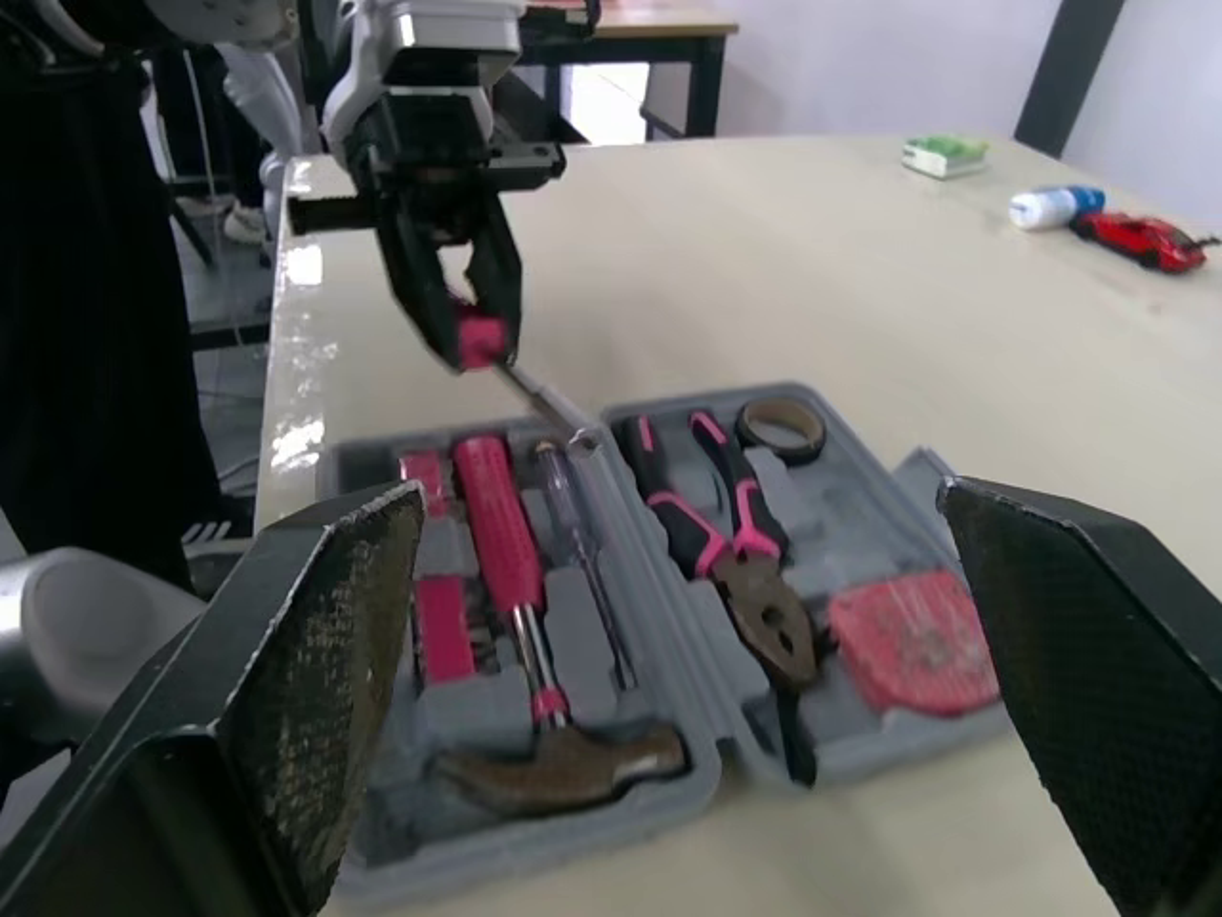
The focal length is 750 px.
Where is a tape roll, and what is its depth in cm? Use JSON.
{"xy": [783, 425], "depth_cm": 36.9}
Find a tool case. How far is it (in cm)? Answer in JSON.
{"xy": [863, 524], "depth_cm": 31.6}
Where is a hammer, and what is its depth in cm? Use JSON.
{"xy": [575, 772], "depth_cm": 22.6}
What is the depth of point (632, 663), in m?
0.261
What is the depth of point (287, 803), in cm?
6.2
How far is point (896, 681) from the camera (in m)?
0.253
